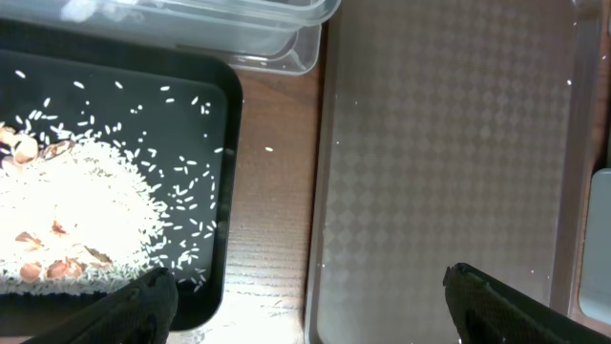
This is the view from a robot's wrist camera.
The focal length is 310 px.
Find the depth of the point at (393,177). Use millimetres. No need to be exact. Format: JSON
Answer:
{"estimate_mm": 286}
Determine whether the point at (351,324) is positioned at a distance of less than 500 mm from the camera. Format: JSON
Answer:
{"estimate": true}
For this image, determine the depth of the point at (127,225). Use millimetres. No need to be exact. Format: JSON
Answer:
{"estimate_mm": 231}
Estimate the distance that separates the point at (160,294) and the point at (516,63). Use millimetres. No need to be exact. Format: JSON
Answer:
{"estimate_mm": 372}
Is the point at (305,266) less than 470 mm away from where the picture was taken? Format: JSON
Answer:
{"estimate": true}
